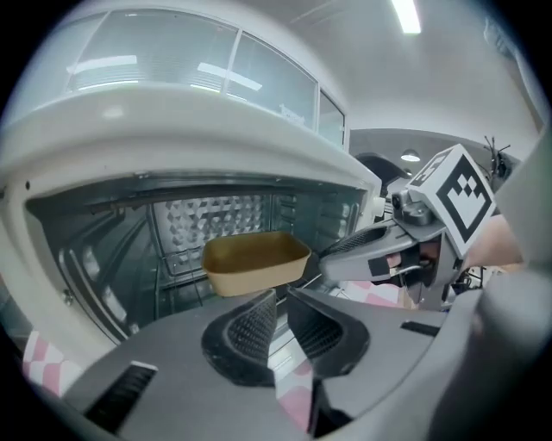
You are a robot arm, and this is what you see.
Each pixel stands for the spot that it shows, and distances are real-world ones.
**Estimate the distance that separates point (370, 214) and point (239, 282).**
245 millimetres.

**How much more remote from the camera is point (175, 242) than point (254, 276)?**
76 millimetres.

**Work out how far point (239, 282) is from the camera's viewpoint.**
150 millimetres.

